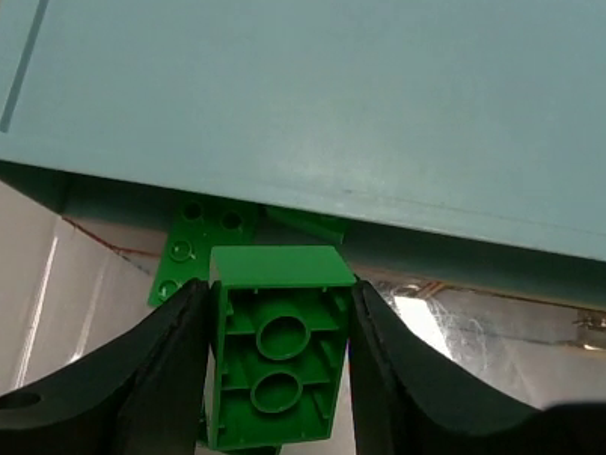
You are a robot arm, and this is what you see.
The direct distance between the green brick near 273,378 and the spot at 208,232 works out to 10.6 cm.
Between the green brick near 273,378 and the spot at 345,437, the greater distance from the camera belongs to the spot at 345,437.
The spot at 95,161 sits 17.5 cm from the camera.
The image puts the spot at 48,202 at a depth of 23.6 cm.
In this image, the depth of the spot at 228,50 is roughly 18.5 cm.
The distance from the spot at 398,50 to the spot at 228,50 is 5.3 cm.
In the real scene, the spot at 48,202 and the spot at 95,161 are separated by 7.4 cm, point to point.
Of the spot at 600,223 and the spot at 208,232, the one nearer the lens is the spot at 600,223.
